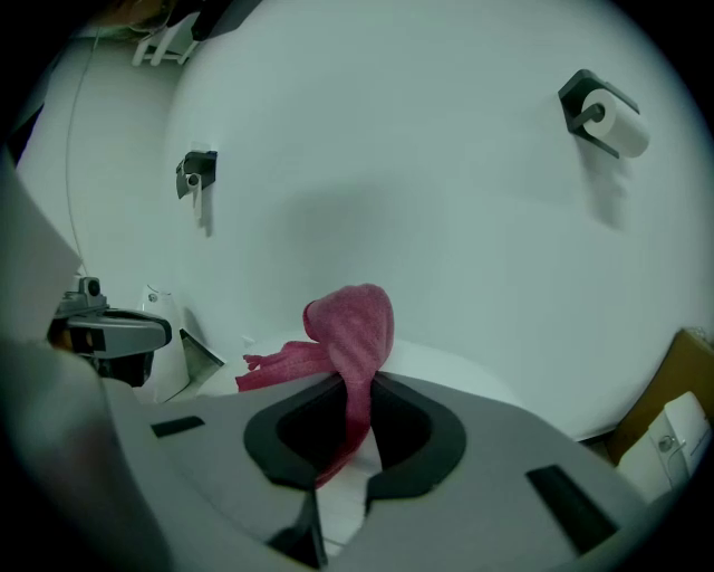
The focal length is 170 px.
Say the depth of pixel [203, 313]. I need it in mm.
Roughly 750 mm.

Say the depth of pixel [339, 152]. I need it in mm.
Roughly 282 mm.

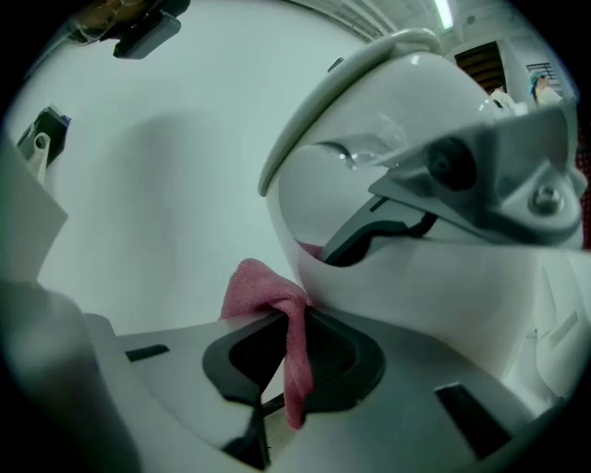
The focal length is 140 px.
Say the depth of the pink cloth at [262, 286]. I need it in mm.
Roughly 99 mm.

Say the depth of pixel [201, 248]. I need it in mm.
Roughly 235 mm.

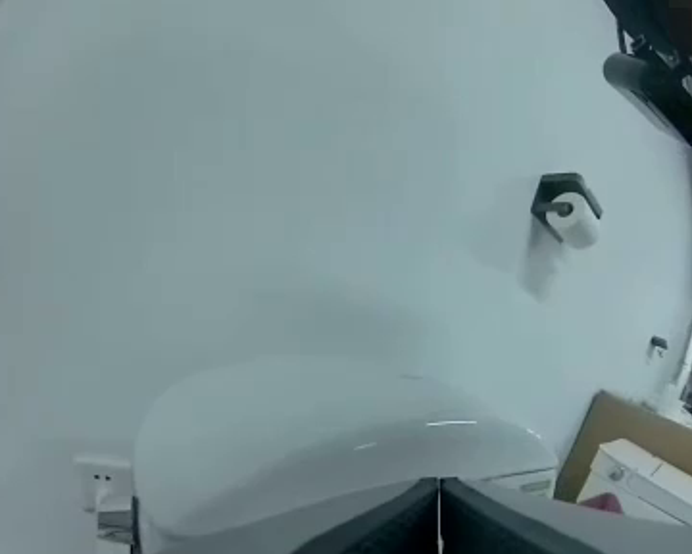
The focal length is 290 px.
Say the depth of pixel [408, 170]. I need it in mm.
Roughly 454 mm.

Say the depth of pixel [173, 224]. I need it in mm.
Roughly 354 mm.

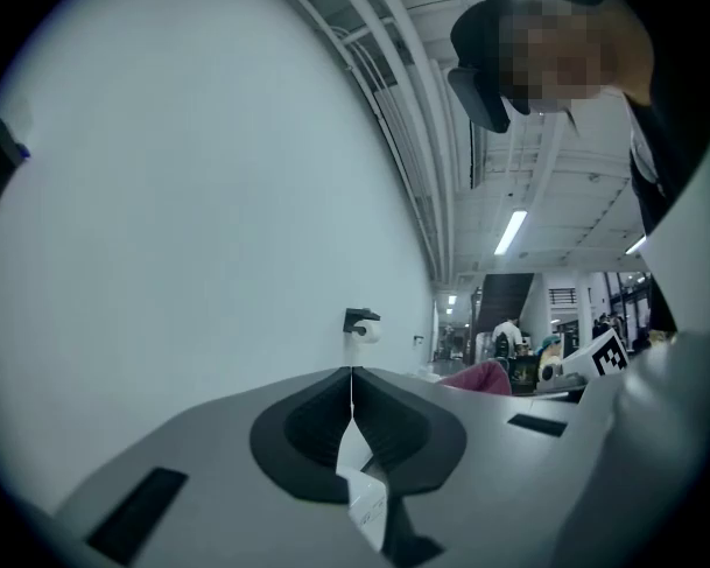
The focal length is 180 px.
Say the depth of pixel [436, 211]. I need it in mm.
Roughly 1965 mm.

Say the depth of pixel [471, 210]. I need it in mm.
Roughly 2249 mm.

